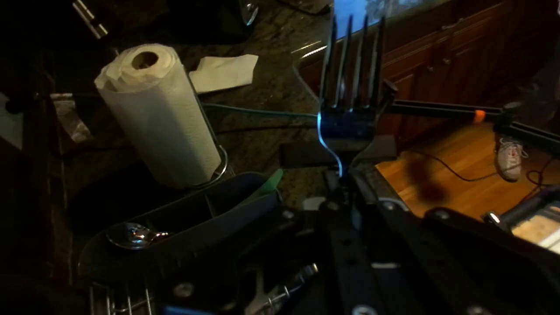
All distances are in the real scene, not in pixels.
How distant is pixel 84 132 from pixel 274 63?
0.501 metres

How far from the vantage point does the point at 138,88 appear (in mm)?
466

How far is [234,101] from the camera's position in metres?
0.818

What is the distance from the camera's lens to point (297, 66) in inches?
34.66

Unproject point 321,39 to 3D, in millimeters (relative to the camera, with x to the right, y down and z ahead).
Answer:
(112, -342, 918)

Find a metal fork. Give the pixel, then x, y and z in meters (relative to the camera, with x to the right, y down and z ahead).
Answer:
(349, 125), at (0.032, -0.016, 0.151)

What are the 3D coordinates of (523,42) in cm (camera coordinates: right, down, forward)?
(100.3, -48.4, 134.0)

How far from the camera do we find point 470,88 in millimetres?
1450

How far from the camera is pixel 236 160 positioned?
0.716 m

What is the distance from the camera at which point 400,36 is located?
1011 mm

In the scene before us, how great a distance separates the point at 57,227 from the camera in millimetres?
633

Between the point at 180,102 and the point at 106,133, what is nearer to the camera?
the point at 180,102

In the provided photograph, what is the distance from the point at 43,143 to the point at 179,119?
429 millimetres

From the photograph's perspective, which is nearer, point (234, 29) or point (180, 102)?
point (180, 102)

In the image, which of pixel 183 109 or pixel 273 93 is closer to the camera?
pixel 183 109

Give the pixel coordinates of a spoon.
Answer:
(131, 236)

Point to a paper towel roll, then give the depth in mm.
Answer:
(162, 117), 514 mm

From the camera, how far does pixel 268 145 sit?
72.7cm

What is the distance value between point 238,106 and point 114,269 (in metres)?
0.462

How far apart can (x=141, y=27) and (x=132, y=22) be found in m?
0.051
